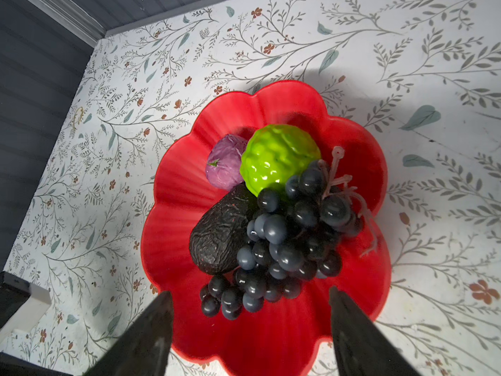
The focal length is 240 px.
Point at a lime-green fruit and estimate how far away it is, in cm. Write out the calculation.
Pixel: (282, 148)
Edge pixels: (245, 182), (303, 130)
Size in the image = sqrt((303 - 245)^2 + (182 - 130)^2) = 78 px
Real size ≈ 6.6 cm
Distance from the camera = focal length * real size / size in the image = 240 * 6.6 / 78 = 20.3 cm
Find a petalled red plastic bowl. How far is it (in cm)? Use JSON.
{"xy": [266, 345], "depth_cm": 19.7}
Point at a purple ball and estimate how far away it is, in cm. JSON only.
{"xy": [224, 161], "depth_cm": 23.7}
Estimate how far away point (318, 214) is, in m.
0.161
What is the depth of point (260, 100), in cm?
25.3
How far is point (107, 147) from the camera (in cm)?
45.4
